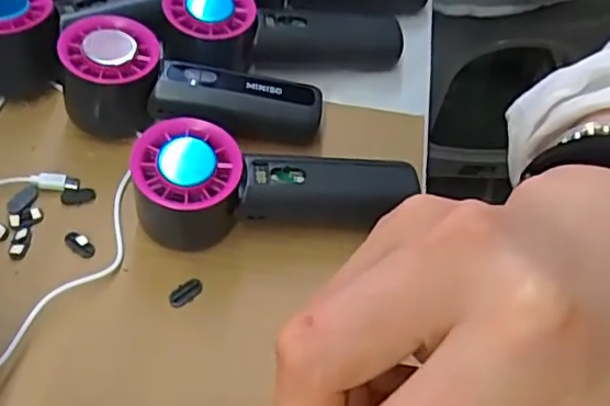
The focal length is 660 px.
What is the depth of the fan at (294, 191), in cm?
36.8
